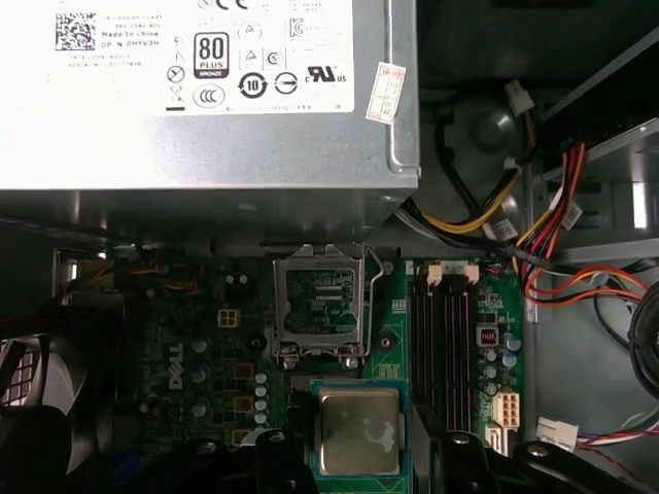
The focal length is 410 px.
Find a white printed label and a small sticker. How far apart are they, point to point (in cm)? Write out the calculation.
White printed label: at (196, 57), depth ≈ 10.1 cm
Small sticker: at (387, 86), depth ≈ 10.1 cm
Gap across the image ≈ 4.8 cm
Depth gap = 10.1 − 10.1 = 0.0 cm
Straight-line distance = √(gap across the image² + depth gap²) = √(4.8² + 0.0²) = 4.8 cm
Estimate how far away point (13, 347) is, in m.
0.158
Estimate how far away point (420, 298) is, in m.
0.233
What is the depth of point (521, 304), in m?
0.243
